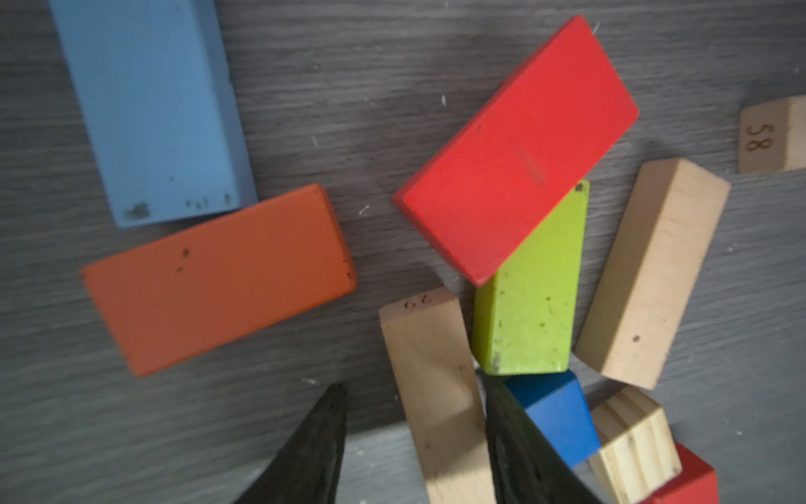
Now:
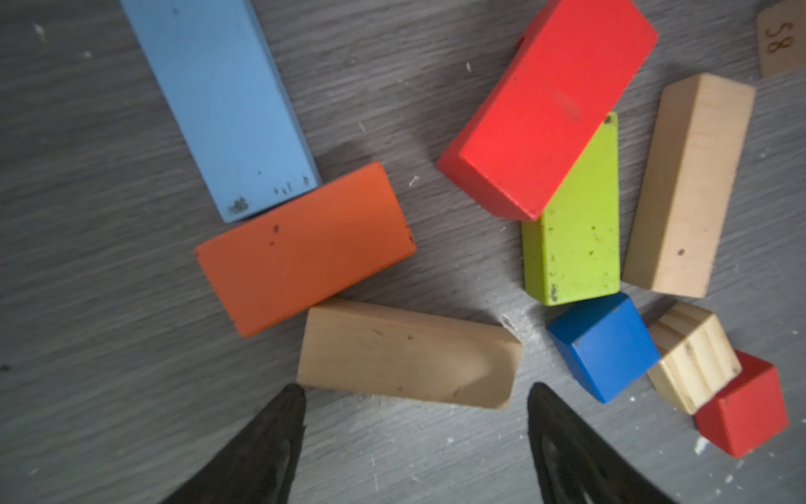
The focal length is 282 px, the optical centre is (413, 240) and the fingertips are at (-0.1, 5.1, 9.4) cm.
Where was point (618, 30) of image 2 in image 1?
[597, 95]
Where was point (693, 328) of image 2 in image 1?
[638, 419]
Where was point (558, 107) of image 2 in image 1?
[522, 166]
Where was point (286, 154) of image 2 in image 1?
[208, 164]
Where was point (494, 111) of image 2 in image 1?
[448, 157]
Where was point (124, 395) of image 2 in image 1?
out of view
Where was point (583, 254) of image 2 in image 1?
[534, 325]
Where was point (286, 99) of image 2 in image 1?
[224, 101]
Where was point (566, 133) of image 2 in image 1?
[527, 196]
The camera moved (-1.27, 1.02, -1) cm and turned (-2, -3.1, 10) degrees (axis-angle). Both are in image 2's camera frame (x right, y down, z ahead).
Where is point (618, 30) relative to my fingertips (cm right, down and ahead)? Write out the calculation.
In image 1: (597, 95)
Lens distortion: small
With the camera's turn undone = (597, 95) rotated by (2, 3.1, -10) degrees = (593, 44)
Parallax in x = 593 - 618 = -25 px
Pixels from centre = 593 - 413 = 180 px
Depth = (focal length × move right - pixels from centre × move ahead) / parallax = (282 × (-1.27) - 180 × (-1)) / (-25) = (-358.14 - (-180)) / (-25) = -178.14 / (-25) = 7.1 cm
Right of the camera ≈ 5.2 cm
Down from the camera ≈ -5.0 cm
From the fingertips = (right, down, depth) - fingertips = (5.2, -5.0, 7.1) - (-0.1, 5.1, 9.4) = (5.3, -10.1, -2.3) cm
If I closed now, would that point be between the fingertips? no
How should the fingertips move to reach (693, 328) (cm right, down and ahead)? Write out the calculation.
In image 1: (638, 419)
Lens distortion: small, but non-square pixels can throw off triangulation
Depth ≈ 11.3 cm
Right of the camera ≈ 11.2 cm
Down from the camera ≈ 3.3 cm
From the fingertips = (right, down, depth) - fingertips = (11.2, 3.3, 11.3) - (-0.1, 5.1, 9.4) = (11.3, -1.8, 1.9) cm
If I closed now, would that point be between the fingertips? no
